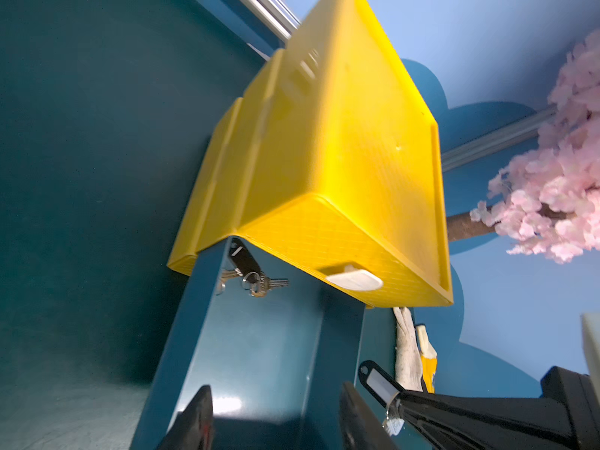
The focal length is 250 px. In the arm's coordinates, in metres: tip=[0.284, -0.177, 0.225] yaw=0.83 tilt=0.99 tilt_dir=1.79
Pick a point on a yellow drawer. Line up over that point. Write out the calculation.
Yellow drawer: pixel (320, 177)
Spot straight below the gripper: (183, 355)
Offset right in the image ≈ 0.023 m
Offset up in the image ≈ 0.085 m
Image right, in the arm's axes = (cos(yaw), sin(yaw)) = (cos(0.83), sin(0.83)) = (0.675, 0.738)
Image up, in the arm's axes = (-sin(yaw), cos(yaw)) = (-0.738, 0.675)
Move = offset right × image right + offset up × image up = 0.023 × (0.675, 0.738) + 0.085 × (-0.738, 0.675) = (-0.047, 0.074) m
New position = tip + move = (0.284, -0.177) + (-0.047, 0.074) = (0.237, -0.103) m
Distance to move = √((-0.047)² + 0.074²) = 0.088 m
Already lined up (within 0.02 m)? 0.088 ≥ 0.02, so no
